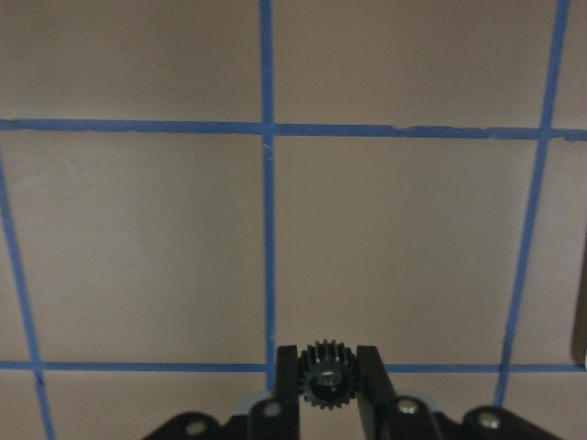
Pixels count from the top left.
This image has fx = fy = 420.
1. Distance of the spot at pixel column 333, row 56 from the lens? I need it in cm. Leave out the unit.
34.8
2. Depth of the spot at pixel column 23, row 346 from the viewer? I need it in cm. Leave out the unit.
42.7
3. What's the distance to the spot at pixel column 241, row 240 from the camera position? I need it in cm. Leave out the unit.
39.6
